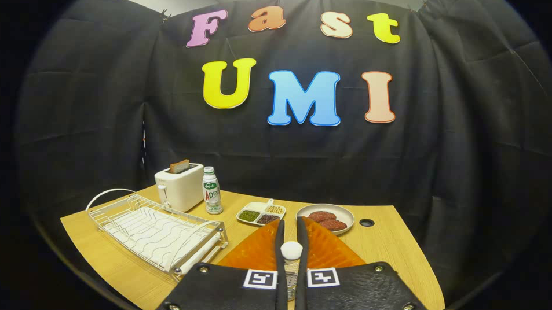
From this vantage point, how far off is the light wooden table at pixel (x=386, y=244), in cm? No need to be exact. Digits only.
42
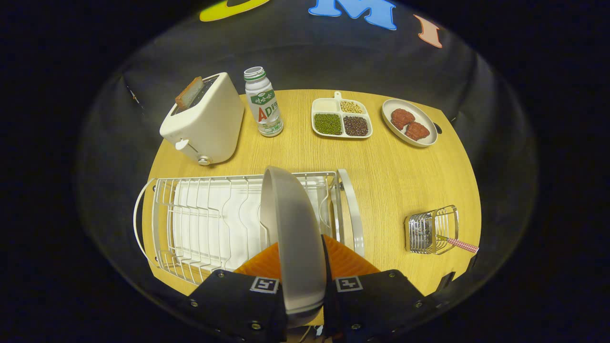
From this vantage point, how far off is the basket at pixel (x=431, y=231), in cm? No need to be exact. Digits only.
20
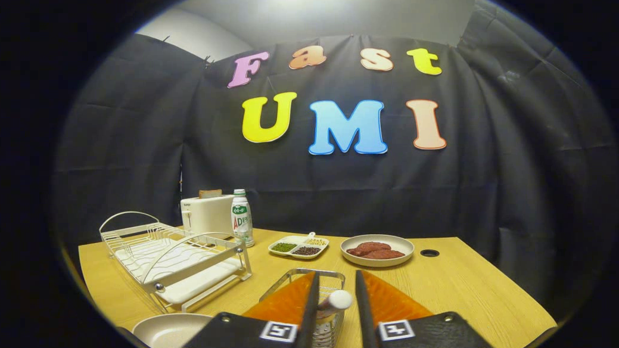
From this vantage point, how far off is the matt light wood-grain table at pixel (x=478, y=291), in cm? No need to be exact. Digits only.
18
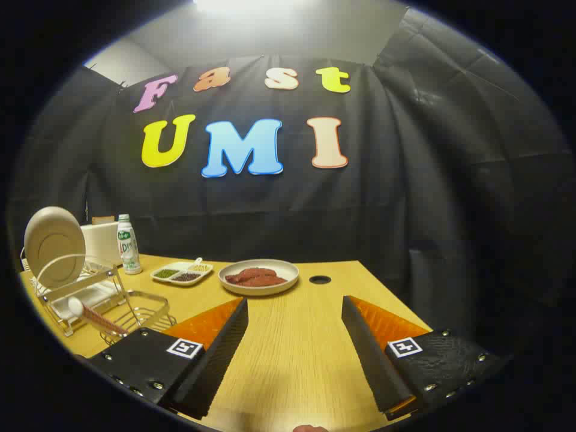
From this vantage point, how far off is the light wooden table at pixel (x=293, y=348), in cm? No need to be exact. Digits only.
20
